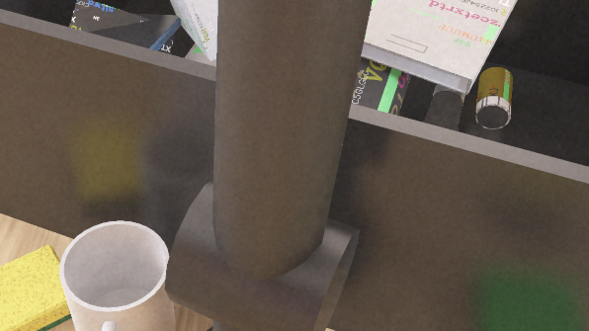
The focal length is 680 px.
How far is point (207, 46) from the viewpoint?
493 millimetres

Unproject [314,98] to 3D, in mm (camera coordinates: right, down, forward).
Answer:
(7, -25, 256)

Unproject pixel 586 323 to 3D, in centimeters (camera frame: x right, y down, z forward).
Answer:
(17.9, 9.7, 43.3)

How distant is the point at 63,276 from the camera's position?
445 millimetres

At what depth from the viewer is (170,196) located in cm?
48.2

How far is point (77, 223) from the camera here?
551mm

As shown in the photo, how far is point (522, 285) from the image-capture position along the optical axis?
1.402ft

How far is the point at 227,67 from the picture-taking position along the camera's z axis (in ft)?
0.850

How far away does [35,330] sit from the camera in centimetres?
50.0

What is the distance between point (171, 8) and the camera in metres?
0.807

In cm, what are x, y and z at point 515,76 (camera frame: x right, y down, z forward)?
(24.0, -9.7, 76.5)

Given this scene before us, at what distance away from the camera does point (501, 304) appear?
17.59 inches
